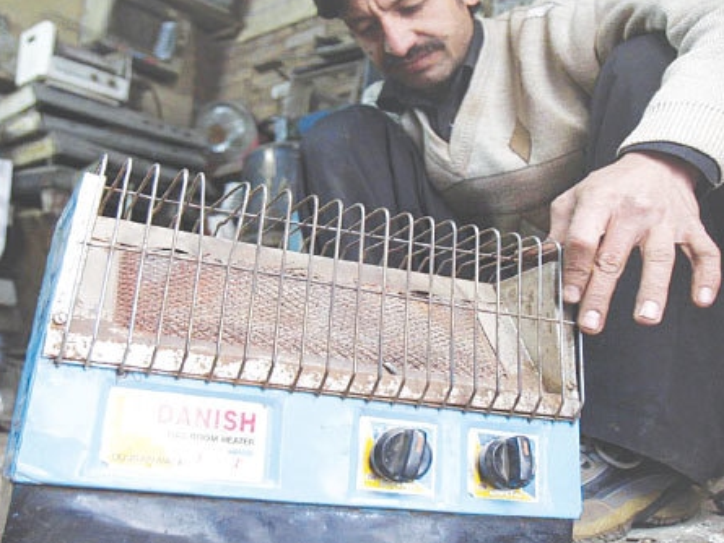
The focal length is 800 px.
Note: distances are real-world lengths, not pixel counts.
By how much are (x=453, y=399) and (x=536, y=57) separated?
1082 mm

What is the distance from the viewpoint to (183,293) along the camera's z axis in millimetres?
912

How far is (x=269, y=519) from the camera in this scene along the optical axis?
0.84 meters

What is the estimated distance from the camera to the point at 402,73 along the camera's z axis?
1940 millimetres

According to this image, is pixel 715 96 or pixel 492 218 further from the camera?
pixel 492 218

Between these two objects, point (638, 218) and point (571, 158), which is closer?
point (638, 218)

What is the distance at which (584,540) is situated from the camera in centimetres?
117

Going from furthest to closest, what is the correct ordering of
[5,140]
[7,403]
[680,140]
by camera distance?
[5,140]
[7,403]
[680,140]

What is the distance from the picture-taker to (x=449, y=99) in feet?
6.24

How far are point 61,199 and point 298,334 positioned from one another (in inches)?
127

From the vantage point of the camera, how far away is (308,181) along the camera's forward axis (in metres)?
1.95

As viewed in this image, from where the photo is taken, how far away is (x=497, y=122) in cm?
179

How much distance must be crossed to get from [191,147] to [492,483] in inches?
163

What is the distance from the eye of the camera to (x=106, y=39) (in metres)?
5.26

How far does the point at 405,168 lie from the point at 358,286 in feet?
3.30

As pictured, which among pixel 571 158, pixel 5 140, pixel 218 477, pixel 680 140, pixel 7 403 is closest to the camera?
pixel 218 477

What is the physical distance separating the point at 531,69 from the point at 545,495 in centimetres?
109

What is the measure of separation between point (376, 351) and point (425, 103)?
45.4 inches

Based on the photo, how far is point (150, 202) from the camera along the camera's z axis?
2.93 ft

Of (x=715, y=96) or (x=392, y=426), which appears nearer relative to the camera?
(x=392, y=426)

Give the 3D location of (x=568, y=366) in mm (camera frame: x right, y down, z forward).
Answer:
(251, 115, 947)

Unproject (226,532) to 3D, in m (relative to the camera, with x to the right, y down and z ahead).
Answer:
(-0.13, 0.26, 0.83)

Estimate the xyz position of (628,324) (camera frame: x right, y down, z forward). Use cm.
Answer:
(40, 8, 116)
